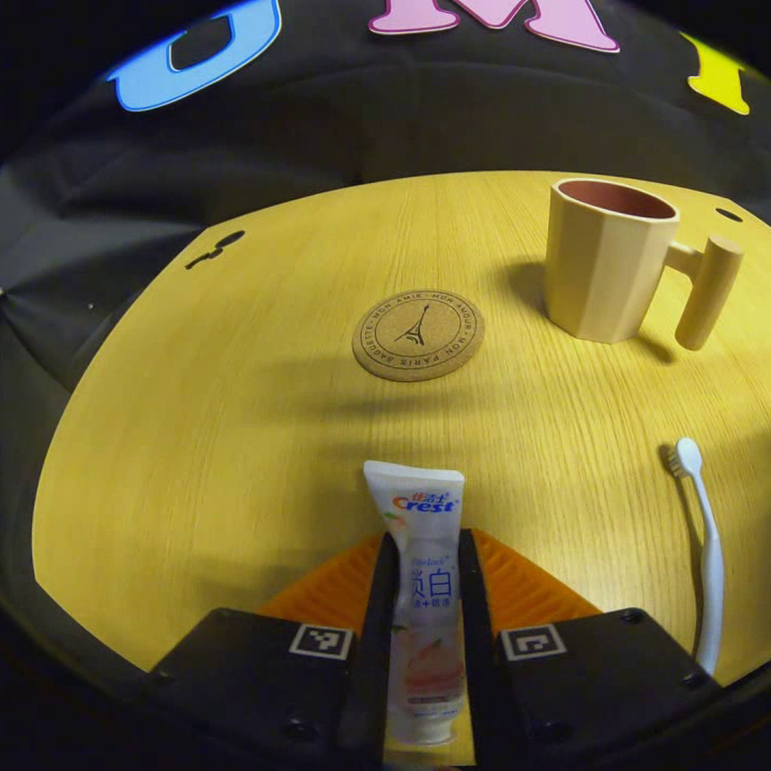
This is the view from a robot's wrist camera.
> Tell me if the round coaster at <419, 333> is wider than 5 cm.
Yes
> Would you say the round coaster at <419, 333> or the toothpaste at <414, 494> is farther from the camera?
The round coaster
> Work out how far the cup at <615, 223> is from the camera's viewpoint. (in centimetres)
13 cm
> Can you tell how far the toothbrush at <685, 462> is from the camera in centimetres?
14 cm
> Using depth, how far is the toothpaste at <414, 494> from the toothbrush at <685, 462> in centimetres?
14 cm
